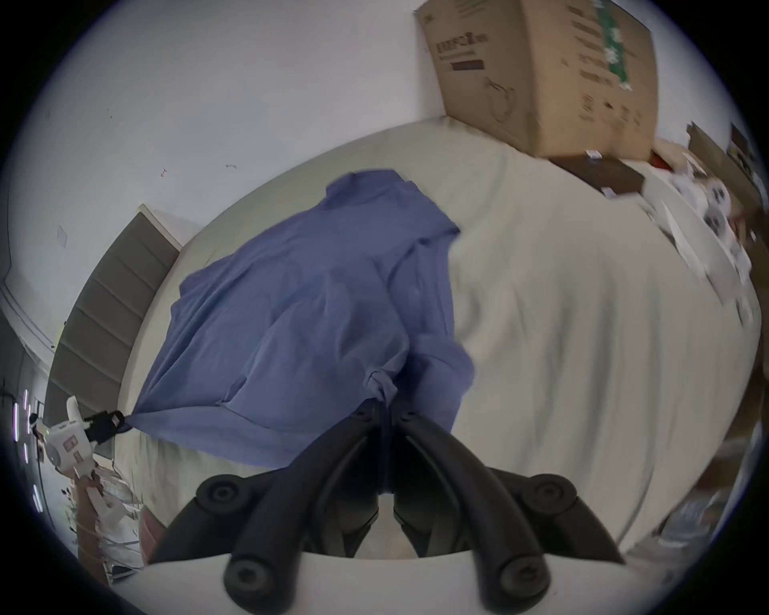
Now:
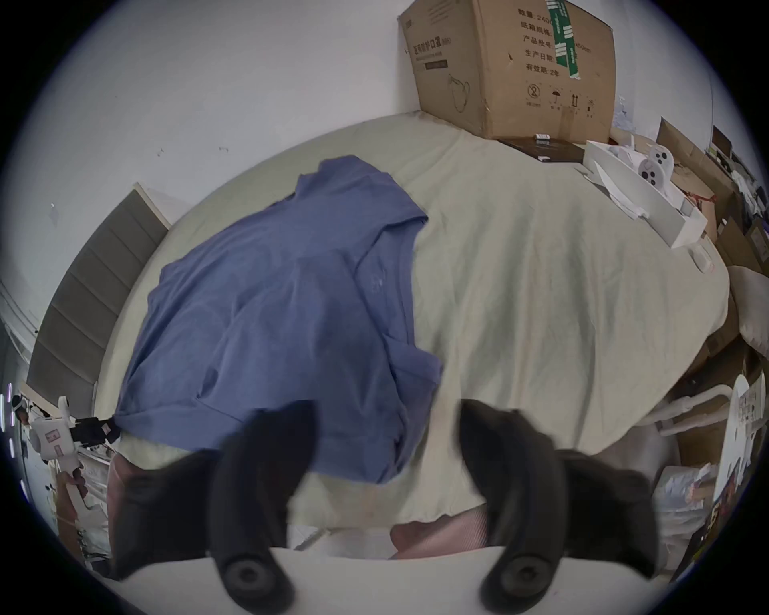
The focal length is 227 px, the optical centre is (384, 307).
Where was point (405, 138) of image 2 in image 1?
[441, 154]
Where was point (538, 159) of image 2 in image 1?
[602, 191]
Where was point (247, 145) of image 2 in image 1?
[259, 159]
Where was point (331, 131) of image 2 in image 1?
[350, 141]
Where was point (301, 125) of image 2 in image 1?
[317, 135]
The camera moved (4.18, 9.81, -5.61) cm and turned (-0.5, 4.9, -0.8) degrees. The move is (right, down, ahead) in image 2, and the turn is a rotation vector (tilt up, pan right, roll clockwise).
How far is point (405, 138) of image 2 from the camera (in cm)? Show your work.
Same point in image 1: (441, 154)
Lens distortion: too large to triangulate
Estimated depth ≈ 49.5 cm
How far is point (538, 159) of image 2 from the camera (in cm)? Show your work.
Same point in image 1: (602, 191)
Lens distortion: too large to triangulate
Estimated depth ≈ 32.2 cm
